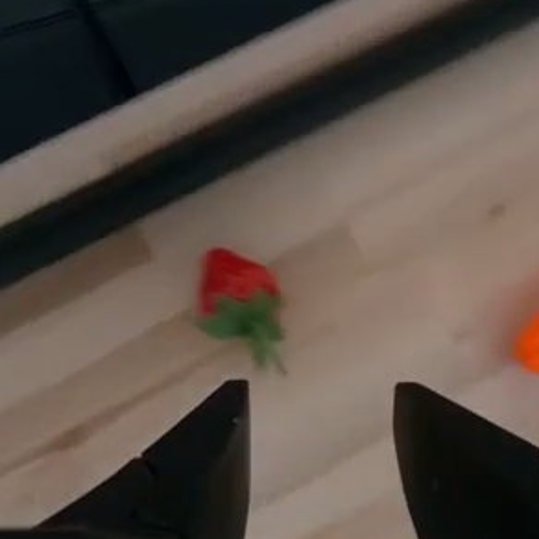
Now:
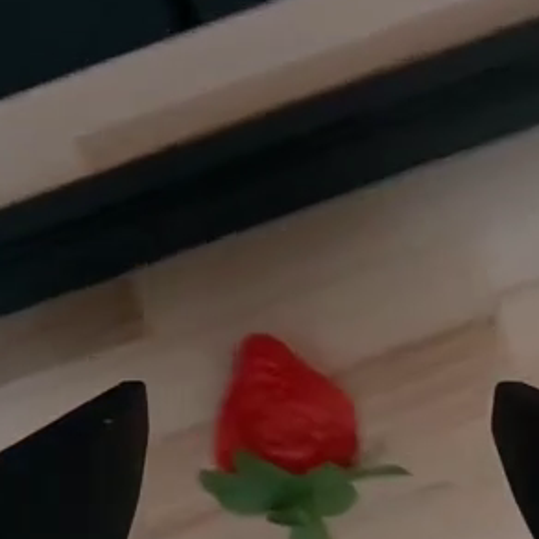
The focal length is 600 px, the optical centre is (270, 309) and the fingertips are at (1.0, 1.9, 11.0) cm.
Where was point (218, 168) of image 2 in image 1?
[185, 157]
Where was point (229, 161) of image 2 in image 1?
[190, 153]
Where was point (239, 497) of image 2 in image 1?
[218, 327]
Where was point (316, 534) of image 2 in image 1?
[263, 345]
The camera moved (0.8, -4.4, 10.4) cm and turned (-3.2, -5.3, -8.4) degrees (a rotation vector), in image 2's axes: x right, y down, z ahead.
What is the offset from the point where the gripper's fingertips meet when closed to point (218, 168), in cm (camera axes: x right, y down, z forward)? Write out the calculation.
In image 1: (185, 157)
Lens distortion: small
With the camera's turn undone = (185, 157) rotated by (3.2, 5.3, 8.4) degrees = (266, 115)
Disparity in y = 115 - 168 = -53 px
Pixels from centre = 115 - 309 = -194 px
Depth = (focal length * move down - pixels from centre * move ahead) / disparity = (600 * (-4.4) - (-194) * 10.4) / (-53) = (-2640 - (-2017.6)) / (-53) = -622.4 / (-53) = 11.7 cm
Right of the camera = (x - centre x) * depth / focal length = (218 - 270) * 11.7 / 600 = -1.0 cm
Down from the camera = (y - centre y) * depth / focal length = (168 - 309) * 11.7 / 600 = -2.7 cm
From the fingertips = (right, down, depth) - fingertips = (-1.0, -2.7, 11.7) - (1.0, 1.9, 11.0) = (-2.0, -4.6, 0.7) cm
Between the fingers? no
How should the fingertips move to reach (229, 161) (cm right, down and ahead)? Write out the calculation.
In image 1: (190, 153)
Lens distortion: small
With the camera's turn undone = (190, 153) rotated by (3.2, 5.3, 8.4) degrees = (271, 112)
Disparity in y = 112 - 161 = -49 px
Pixels from centre = 112 - 309 = -197 px
Depth = (focal length * move down - pixels from centre * move ahead) / disparity = (600 * (-4.4) - (-197) * 10.4) / (-49) = (-2640 - (-2048.8)) / (-49) = -591.2 / (-49) = 12.1 cm
Right of the camera = (x - centre x) * depth / focal length = (229 - 270) * 12.1 / 600 = -0.8 cm
Down from the camera = (y - centre y) * depth / focal length = (161 - 309) * 12.1 / 600 = -3.0 cm
From the fingertips = (right, down, depth) - fingertips = (-0.8, -3.0, 12.1) - (1.0, 1.9, 11.0) = (-1.8, -4.9, 1.1) cm
Between the fingers? no
